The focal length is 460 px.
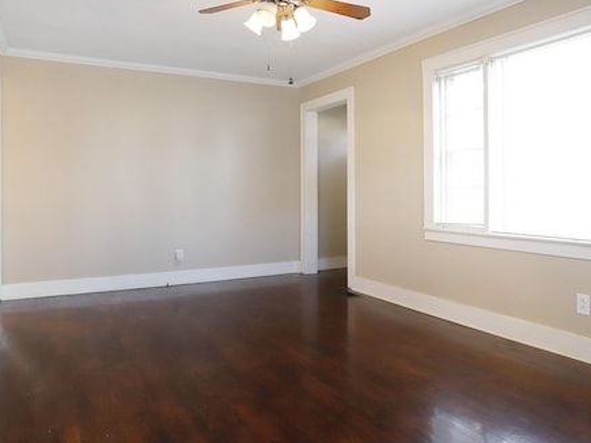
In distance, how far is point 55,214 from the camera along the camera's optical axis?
5.14 meters

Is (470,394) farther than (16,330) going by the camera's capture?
No

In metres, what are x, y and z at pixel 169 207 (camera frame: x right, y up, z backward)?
(-1.48, 0.18, -5.63)

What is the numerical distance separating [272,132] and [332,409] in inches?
172

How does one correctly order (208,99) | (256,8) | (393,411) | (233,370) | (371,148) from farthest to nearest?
1. (208,99)
2. (371,148)
3. (256,8)
4. (233,370)
5. (393,411)

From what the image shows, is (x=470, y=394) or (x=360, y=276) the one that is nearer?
(x=470, y=394)

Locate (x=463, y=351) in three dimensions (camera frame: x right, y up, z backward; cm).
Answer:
(119, -91, -315)

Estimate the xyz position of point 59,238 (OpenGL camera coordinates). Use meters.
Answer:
(-2.49, -0.17, -5.16)

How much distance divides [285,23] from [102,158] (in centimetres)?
313

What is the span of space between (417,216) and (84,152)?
365cm

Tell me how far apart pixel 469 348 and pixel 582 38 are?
227 centimetres

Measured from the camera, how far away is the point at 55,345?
356 cm

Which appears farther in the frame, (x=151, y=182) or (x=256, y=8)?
(x=151, y=182)

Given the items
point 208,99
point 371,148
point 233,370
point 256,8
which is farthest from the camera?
point 208,99

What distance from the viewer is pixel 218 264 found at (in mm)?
5922

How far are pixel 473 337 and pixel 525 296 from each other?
50 centimetres

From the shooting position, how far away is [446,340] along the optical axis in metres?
3.39

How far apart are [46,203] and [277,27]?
334 cm

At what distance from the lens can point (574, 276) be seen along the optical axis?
9.55ft

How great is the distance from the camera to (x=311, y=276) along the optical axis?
20.0 ft

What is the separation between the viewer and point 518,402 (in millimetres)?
2371

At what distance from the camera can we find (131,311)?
4473 mm

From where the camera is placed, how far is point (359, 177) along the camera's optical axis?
16.4 ft
